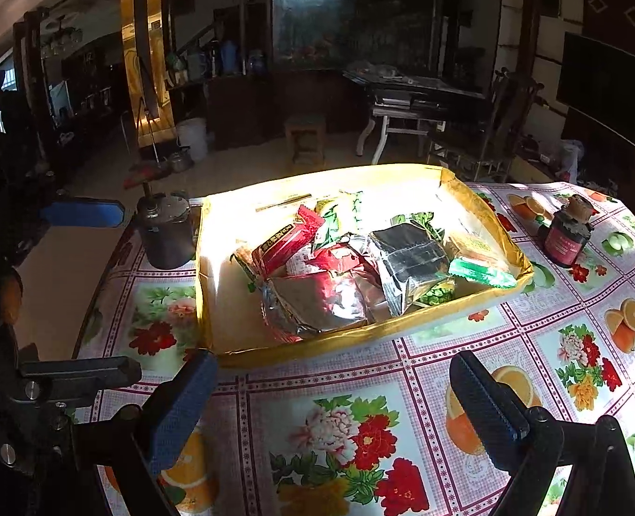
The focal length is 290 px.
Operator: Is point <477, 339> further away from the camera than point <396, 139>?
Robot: no
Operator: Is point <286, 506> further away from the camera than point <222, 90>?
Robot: no
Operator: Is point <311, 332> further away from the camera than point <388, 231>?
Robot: no
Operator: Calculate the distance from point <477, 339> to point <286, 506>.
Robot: 0.198 m
